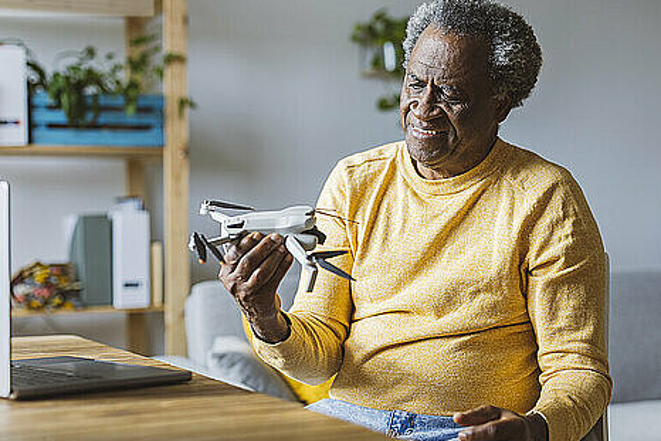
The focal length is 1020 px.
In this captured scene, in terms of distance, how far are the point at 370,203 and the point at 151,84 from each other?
5.99 feet

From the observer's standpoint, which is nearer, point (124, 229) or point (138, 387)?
point (138, 387)

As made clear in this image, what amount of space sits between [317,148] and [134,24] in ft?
2.47

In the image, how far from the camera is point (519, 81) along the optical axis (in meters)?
1.69

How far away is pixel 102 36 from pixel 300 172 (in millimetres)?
801

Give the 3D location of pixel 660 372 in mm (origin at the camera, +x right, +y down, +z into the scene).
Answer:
(1014, 467, 3125)

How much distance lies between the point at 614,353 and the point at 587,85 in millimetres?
1301

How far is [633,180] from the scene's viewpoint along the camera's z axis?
4102 millimetres

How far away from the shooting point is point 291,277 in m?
2.92

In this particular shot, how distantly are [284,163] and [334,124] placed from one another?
0.24 metres

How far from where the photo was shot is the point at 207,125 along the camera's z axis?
3.42 m

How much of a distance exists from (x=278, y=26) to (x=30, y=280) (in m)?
1.22

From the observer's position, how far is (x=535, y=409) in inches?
55.4

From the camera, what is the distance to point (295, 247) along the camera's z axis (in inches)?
44.4

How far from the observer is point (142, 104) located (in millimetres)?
3043

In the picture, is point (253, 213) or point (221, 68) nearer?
point (253, 213)

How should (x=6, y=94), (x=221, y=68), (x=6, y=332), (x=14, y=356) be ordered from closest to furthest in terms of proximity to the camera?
1. (x=6, y=332)
2. (x=14, y=356)
3. (x=6, y=94)
4. (x=221, y=68)

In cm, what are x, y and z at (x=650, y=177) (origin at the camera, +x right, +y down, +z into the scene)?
(131, -17, 414)

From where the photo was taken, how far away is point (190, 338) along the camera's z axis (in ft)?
9.58

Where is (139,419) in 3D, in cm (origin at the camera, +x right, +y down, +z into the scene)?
(-18, 18, 96)

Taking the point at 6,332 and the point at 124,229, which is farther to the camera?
the point at 124,229

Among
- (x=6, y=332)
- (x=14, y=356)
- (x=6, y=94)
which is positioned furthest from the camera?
(x=6, y=94)

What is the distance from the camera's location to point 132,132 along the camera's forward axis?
120 inches
